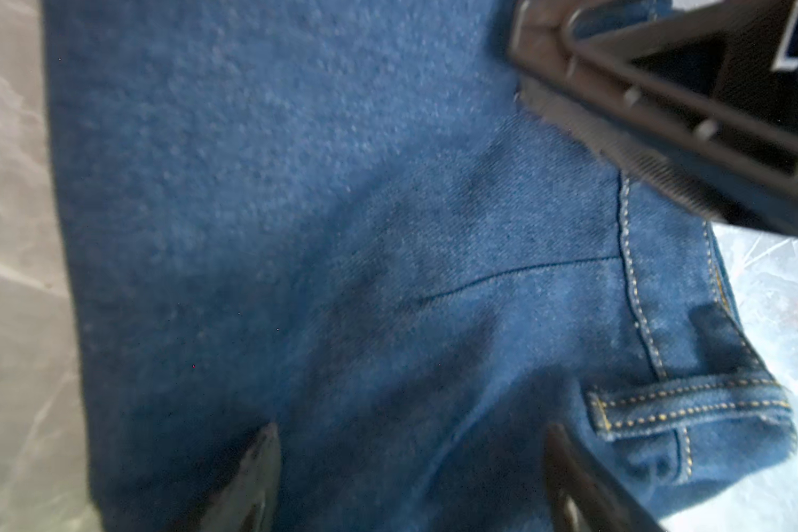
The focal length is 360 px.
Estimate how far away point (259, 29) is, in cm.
8.2
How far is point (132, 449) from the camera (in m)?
0.085
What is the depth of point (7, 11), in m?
0.086
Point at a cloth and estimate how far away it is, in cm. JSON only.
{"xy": [360, 263], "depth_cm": 10.7}
